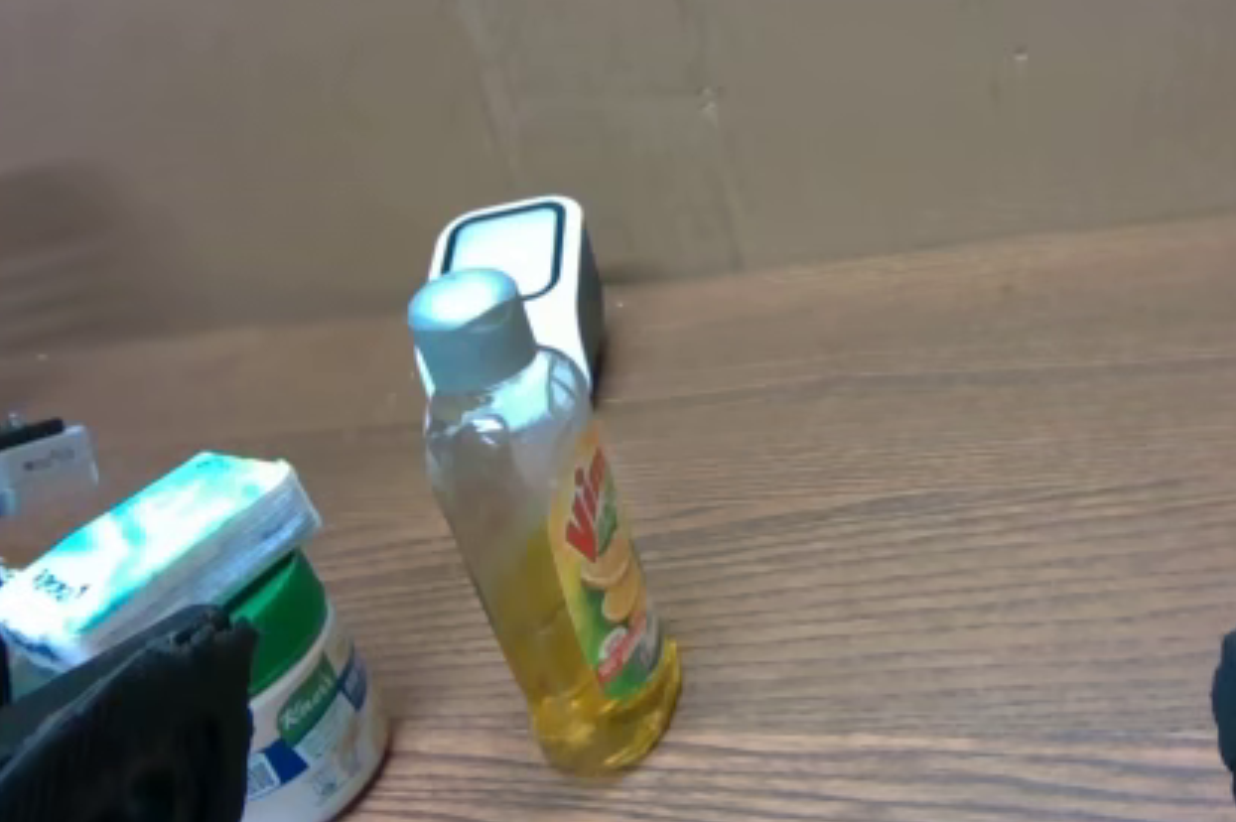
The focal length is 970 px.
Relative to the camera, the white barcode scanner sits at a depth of 54.6 cm.
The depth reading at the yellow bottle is 26.9 cm.
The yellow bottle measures 4.7 cm across.
